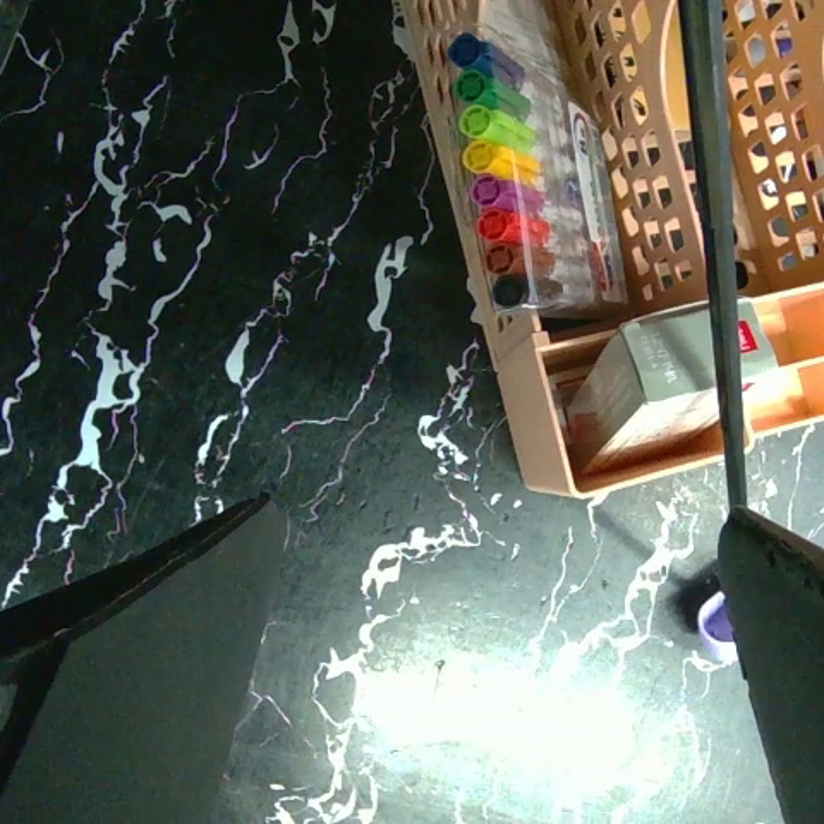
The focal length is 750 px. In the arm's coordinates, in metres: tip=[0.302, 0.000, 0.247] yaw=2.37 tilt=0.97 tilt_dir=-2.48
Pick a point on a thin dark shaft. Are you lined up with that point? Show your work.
Thin dark shaft: pixel (702, 43)
Where the gripper would land if lowered straight down: (408, 490)
Offset right in the image ≈ 0.045 m
Offset up in the image ≈ 0.101 m
Image right, in the arm's axes = (cos(yaw), sin(yaw)) = (cos(2.37), sin(2.37)) = (-0.717, 0.697)
Image up, in the arm's axes = (-sin(yaw), cos(yaw)) = (-0.697, -0.717)
Move = offset right × image right + offset up × image up = 0.045 × (-0.717, 0.697) + 0.101 × (-0.697, -0.717) = (-0.103, -0.041) m
New position = tip + move = (0.302, 0.000) + (-0.103, -0.041) = (0.199, -0.041) m
Distance to move = √((-0.103)² + (-0.041)²) = 0.111 m
Lined up (within 0.02 m)? 0.111 ≥ 0.02, so no
